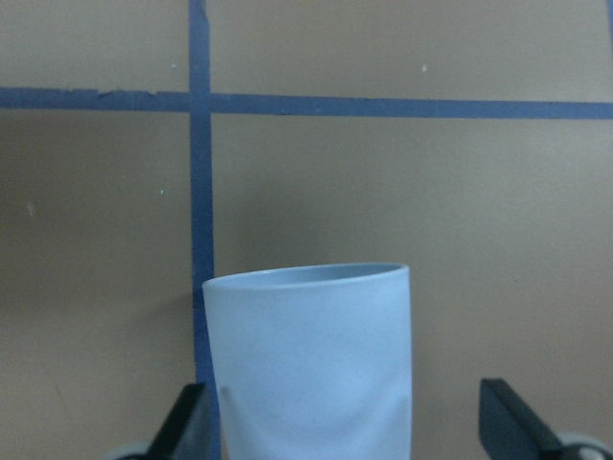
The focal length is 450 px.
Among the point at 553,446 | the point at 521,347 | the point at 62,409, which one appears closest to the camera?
the point at 553,446

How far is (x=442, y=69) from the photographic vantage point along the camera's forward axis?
23.6cm

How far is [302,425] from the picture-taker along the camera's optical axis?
16.8 centimetres

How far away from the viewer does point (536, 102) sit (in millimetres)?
244

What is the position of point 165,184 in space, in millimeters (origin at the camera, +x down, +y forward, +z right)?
(-22, 203, -65)

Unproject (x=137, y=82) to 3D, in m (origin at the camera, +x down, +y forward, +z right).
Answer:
(-0.069, 0.206, -0.079)

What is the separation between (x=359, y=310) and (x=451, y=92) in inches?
5.33

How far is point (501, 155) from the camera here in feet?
0.778

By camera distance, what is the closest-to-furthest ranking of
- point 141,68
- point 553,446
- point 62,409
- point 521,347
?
1. point 553,446
2. point 62,409
3. point 141,68
4. point 521,347

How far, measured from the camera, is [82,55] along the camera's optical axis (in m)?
0.203

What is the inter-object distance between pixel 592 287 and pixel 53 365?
0.267 meters

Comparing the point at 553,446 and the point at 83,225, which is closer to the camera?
the point at 553,446

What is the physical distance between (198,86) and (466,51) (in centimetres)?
14.4

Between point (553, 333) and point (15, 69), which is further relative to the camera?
point (553, 333)

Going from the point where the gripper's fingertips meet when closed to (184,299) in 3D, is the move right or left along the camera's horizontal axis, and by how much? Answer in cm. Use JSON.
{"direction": "left", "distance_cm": 6.8}

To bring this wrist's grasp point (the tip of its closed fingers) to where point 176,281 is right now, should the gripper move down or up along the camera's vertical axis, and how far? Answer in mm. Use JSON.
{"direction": "up", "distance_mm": 36}

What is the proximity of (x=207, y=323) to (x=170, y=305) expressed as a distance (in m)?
0.018

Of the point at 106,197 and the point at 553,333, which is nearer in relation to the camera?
the point at 106,197

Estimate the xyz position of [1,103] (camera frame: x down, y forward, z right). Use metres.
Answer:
(-0.056, 0.194, -0.134)

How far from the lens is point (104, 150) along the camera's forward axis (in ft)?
0.656

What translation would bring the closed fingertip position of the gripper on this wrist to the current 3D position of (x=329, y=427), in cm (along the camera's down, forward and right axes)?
(1.7, 0.9, -0.4)

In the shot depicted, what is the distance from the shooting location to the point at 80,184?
196 mm

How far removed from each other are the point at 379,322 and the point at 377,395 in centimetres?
3.0

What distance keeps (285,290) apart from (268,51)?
0.125 metres

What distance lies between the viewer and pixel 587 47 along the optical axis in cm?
25.6

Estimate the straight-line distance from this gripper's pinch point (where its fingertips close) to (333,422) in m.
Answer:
0.018

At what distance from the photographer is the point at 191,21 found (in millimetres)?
214
